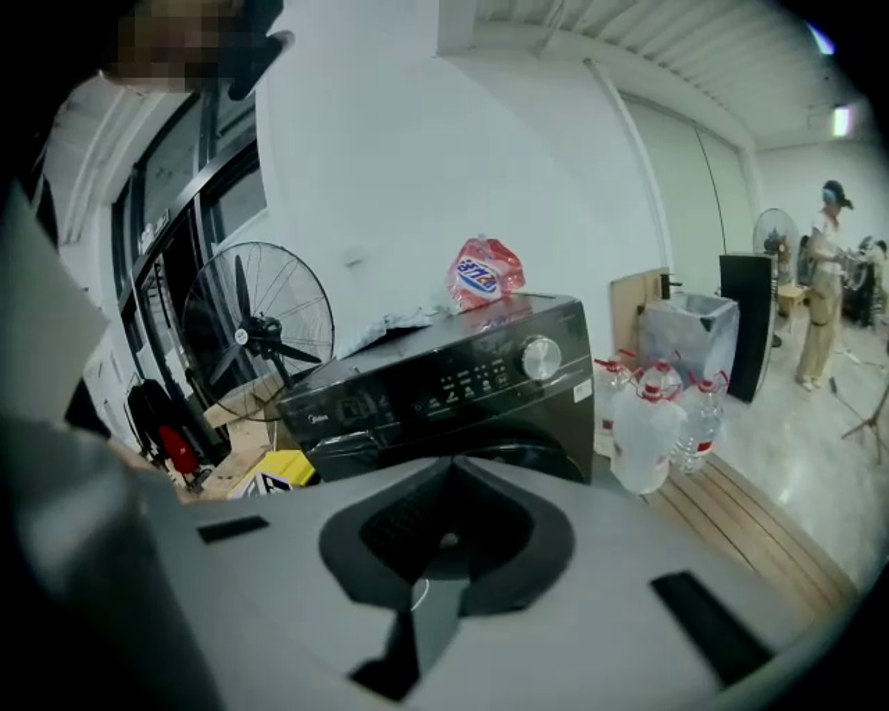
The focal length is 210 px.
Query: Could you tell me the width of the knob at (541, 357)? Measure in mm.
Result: Approximately 65mm.
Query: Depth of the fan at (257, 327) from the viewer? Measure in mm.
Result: Approximately 707mm.
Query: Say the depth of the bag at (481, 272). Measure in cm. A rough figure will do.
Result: Approximately 54cm.
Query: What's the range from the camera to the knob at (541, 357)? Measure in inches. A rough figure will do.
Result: Approximately 12in.
